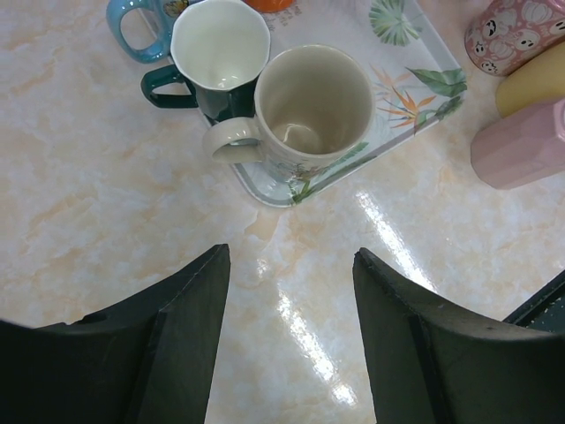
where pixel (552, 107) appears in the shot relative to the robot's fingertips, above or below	Above.
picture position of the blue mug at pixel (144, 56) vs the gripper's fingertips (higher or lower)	Higher.
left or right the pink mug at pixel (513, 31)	Right.
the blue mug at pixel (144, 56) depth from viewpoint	14.0 inches.
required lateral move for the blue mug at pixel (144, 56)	Left.
